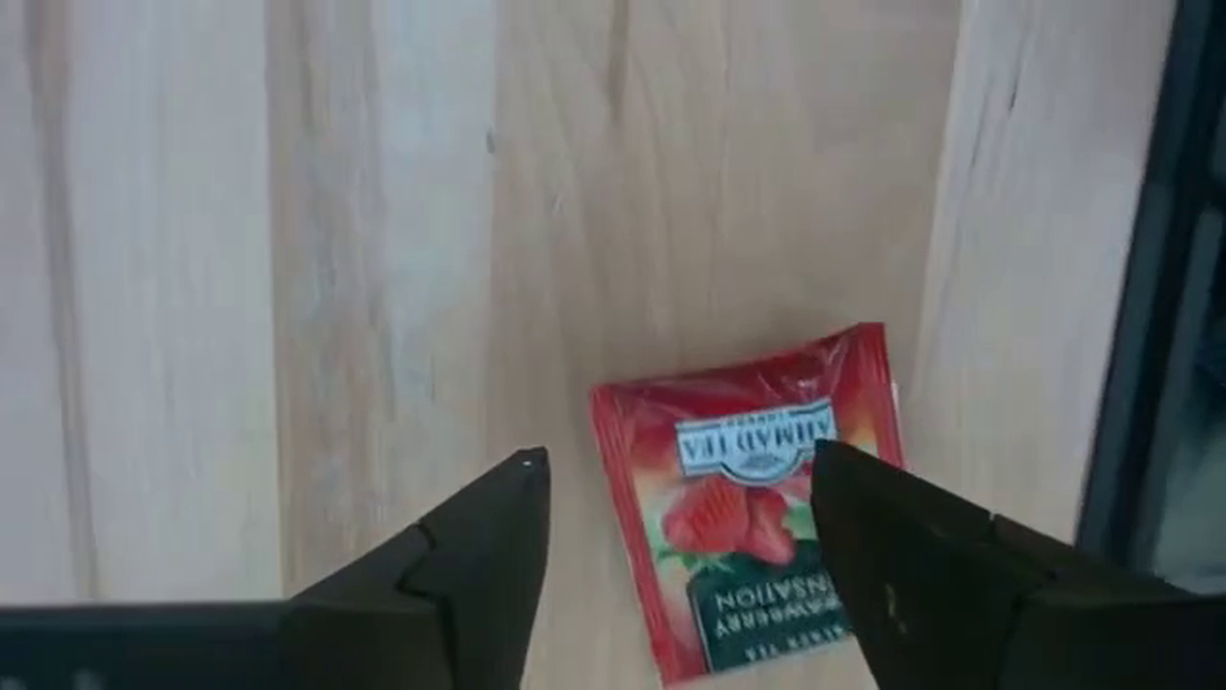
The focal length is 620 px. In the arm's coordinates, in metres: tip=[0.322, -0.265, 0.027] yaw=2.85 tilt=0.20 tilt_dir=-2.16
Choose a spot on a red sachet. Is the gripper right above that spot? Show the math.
Red sachet: pixel (757, 487)
Going straight down, the gripper lands at: (658, 420)
Gap right in the picture ≈ 0.023 m
Gap up in the picture ≈ -0.016 m
Picture right, in the arm's axes = (cos(yaw), sin(yaw)) = (cos(2.85), sin(2.85)) = (-0.958, 0.287)
Picture up, in the arm's axes = (-sin(yaw), cos(yaw)) = (-0.287, -0.958)
Move = gap right · picture right + gap up · picture up = 0.023 · (-0.958, 0.287) + (-0.016) · (-0.287, -0.958) = (-0.017, 0.022) m
New position = tip + move = (0.322, -0.265) + (-0.017, 0.022) = (0.305, -0.243) m
Distance to move = √((-0.017)² + 0.022²) = 0.028 m
Lined up (within 0.02 m)? 0.028 ≥ 0.02, so no
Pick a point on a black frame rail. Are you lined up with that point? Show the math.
Black frame rail: pixel (1150, 288)
Going straight down, the gripper lands at: (658, 420)
Gap right in the picture ≈ 0.112 m
Gap up in the picture ≈ 0.027 m
Picture right, in the arm's axes = (cos(yaw), sin(yaw)) = (cos(2.85), sin(2.85)) = (-0.958, 0.287)
Picture up, in the arm's axes = (-sin(yaw), cos(yaw)) = (-0.287, -0.958)
Move = gap right · picture right + gap up · picture up = 0.112 · (-0.958, 0.287) + 0.027 · (-0.287, -0.958) = (-0.115, 0.006) m
New position = tip + move = (0.322, -0.265) + (-0.115, 0.006) = (0.207, -0.259) m
Distance to move = √((-0.115)² + 0.006²) = 0.115 m
Lined up (within 0.02 m)? 0.115 ≥ 0.02, so no
